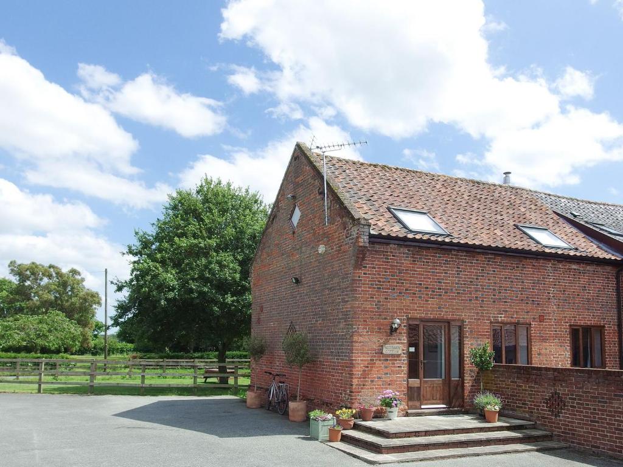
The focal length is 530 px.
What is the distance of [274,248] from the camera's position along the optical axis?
1714 centimetres

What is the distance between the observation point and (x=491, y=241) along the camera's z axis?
44.7 ft

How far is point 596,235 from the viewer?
16.2m

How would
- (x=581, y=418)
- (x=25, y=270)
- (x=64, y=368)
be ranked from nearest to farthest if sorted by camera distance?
(x=581, y=418)
(x=64, y=368)
(x=25, y=270)

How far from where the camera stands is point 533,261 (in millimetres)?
14000

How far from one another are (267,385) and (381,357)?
5663 mm

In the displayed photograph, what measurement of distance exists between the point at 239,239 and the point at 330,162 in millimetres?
11035

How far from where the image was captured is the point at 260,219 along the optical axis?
27.5 meters

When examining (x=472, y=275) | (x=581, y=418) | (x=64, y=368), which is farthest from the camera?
(x=64, y=368)

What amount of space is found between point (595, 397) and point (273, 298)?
9.39 metres

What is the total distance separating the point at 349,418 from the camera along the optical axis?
11.3 meters

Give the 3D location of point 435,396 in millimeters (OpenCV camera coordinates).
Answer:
(2960, 3872, 12664)

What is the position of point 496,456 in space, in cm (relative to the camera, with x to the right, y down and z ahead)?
(346, 418, 995)

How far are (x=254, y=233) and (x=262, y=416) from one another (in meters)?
12.8

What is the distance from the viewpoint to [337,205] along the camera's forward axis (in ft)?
42.5

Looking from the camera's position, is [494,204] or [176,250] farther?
[176,250]

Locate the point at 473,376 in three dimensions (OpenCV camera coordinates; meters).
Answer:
(3.91, 3.47, 12.90)

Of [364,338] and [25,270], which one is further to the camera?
[25,270]

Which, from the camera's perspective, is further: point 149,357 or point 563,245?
point 149,357

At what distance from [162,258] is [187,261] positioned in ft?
4.65

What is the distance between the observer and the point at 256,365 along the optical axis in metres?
17.5

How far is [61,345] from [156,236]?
59.4 feet

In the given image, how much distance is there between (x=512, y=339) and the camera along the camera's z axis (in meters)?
13.6
